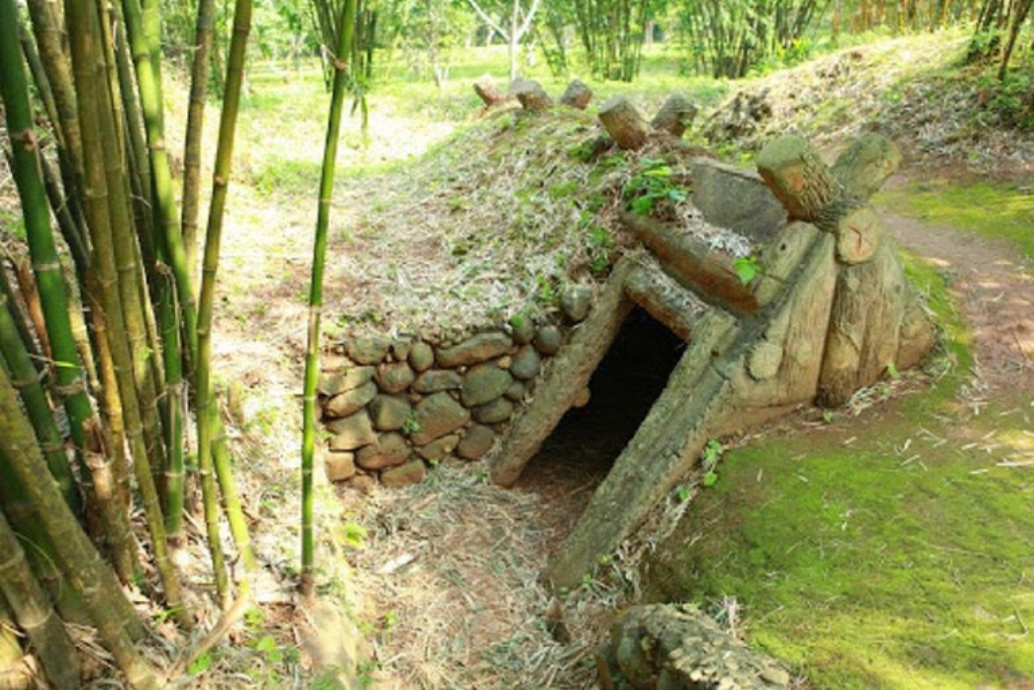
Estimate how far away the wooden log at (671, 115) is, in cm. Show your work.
Edge pixels: (683, 95), (660, 131)
True size ≈ 25.1 cm
Size in the image = sqrt((683 - 660)^2 + (131 - 95)^2) = 43 px
Focal length ≈ 750 px
Depth = focal length * true size / size in the image = 750 * 25.1 / 43 = 437.8 cm
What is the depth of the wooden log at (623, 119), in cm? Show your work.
Edge pixels: (607, 100), (642, 147)
True size ≈ 33.6 cm
Size in the image = sqrt((642 - 607)^2 + (147 - 100)^2) = 59 px
Depth = focal length * true size / size in the image = 750 * 33.6 / 59 = 427.1 cm
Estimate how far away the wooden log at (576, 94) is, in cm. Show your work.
Edge pixels: (583, 82), (569, 107)
True size ≈ 23.4 cm
Size in the image = sqrt((583 - 569)^2 + (107 - 82)^2) = 29 px
Depth = focal length * true size / size in the image = 750 * 23.4 / 29 = 605.2 cm
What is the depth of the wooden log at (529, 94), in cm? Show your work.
Edge pixels: (513, 82), (551, 106)
True size ≈ 37.3 cm
Size in the image = sqrt((551 - 513)^2 + (106 - 82)^2) = 45 px
Depth = focal length * true size / size in the image = 750 * 37.3 / 45 = 621.7 cm
